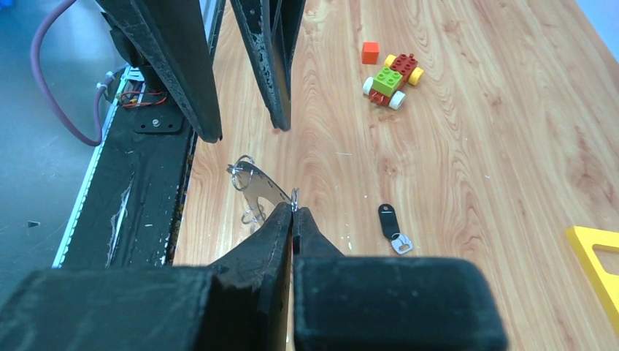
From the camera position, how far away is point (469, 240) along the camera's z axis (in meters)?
0.387

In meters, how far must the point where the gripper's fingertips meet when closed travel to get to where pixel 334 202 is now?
0.265

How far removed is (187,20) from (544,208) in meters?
0.472

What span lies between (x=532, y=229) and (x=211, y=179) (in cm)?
42.2

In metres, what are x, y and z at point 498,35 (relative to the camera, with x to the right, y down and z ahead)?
(0.356, -0.256, 0.576)

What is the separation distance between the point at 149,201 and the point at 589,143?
0.632 meters

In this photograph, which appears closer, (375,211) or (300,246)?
(300,246)

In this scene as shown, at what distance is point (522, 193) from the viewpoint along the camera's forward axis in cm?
41.9

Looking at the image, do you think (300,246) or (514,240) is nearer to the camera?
(300,246)

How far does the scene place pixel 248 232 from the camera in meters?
0.389

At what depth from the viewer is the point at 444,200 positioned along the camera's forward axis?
16.23 inches

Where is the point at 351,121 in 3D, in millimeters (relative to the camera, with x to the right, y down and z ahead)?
(68, -79, 475)

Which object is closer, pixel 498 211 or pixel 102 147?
pixel 498 211

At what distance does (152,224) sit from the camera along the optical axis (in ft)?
1.287

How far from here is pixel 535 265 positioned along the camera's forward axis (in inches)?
14.69

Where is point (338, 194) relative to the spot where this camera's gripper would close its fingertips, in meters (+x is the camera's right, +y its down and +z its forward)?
(0.048, 0.009, 0.266)

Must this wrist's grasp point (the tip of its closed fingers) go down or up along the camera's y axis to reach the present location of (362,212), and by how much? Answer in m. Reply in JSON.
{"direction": "down", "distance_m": 0.032}

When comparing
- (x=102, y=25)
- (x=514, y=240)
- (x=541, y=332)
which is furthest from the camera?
(x=102, y=25)

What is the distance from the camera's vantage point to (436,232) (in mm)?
391

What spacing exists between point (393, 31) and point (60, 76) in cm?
57.7

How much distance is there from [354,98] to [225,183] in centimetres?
24.0

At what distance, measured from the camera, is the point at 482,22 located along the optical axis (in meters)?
0.594

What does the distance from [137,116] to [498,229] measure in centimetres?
52.4

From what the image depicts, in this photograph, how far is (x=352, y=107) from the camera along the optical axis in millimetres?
487

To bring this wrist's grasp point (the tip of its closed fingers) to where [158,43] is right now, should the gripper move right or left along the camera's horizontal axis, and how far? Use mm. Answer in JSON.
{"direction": "left", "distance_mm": 46}

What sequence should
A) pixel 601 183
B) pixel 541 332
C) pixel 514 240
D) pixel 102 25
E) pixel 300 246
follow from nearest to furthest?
1. pixel 300 246
2. pixel 541 332
3. pixel 514 240
4. pixel 601 183
5. pixel 102 25

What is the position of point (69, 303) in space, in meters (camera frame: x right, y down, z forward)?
(-0.024, 0.013, 0.032)
